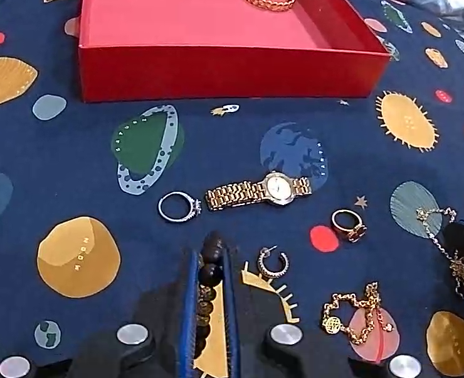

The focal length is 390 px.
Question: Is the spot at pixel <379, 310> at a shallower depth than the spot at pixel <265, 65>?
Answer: Yes

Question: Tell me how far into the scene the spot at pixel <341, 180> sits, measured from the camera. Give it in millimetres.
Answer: 263

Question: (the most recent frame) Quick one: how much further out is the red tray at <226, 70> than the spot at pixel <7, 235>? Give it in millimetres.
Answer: 68

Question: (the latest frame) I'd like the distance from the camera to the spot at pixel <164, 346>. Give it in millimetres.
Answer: 75

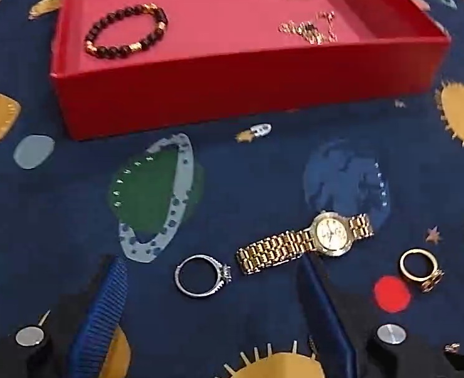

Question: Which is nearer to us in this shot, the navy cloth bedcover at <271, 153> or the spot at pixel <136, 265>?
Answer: spot at pixel <136, 265>

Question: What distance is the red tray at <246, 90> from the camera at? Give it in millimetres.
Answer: 200

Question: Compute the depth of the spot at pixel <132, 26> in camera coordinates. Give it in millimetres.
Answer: 265

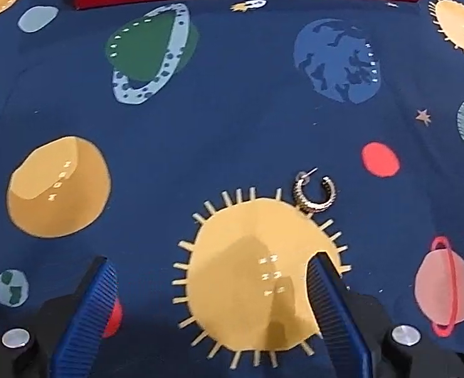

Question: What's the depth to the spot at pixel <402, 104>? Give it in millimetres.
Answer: 190

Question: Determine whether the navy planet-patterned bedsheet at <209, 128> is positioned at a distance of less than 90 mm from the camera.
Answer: No

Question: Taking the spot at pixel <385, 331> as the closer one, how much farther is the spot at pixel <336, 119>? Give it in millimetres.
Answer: 98

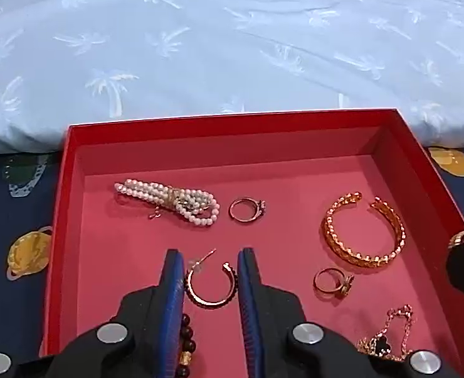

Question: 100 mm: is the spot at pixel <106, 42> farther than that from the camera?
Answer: Yes

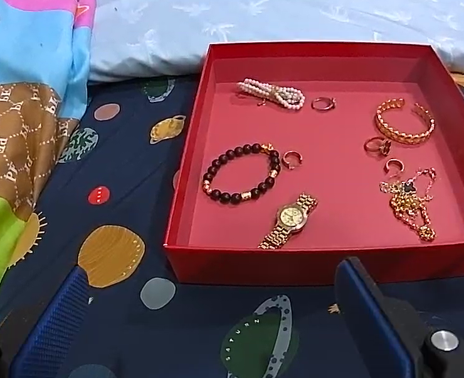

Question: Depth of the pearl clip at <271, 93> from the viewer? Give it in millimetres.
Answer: 371

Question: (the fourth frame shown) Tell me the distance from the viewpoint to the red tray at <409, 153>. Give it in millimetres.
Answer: 260

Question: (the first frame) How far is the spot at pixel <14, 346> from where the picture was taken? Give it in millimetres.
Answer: 156

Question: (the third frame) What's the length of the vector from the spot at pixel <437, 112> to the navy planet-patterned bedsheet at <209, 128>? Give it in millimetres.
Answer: 129

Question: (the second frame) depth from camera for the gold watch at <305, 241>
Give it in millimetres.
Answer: 179

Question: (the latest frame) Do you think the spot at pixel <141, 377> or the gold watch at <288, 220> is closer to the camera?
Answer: spot at pixel <141, 377>

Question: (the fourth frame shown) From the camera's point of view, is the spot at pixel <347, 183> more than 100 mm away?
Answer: Yes

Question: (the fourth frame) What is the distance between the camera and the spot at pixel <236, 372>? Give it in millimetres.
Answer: 194

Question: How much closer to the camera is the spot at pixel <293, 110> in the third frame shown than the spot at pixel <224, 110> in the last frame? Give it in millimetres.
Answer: 196

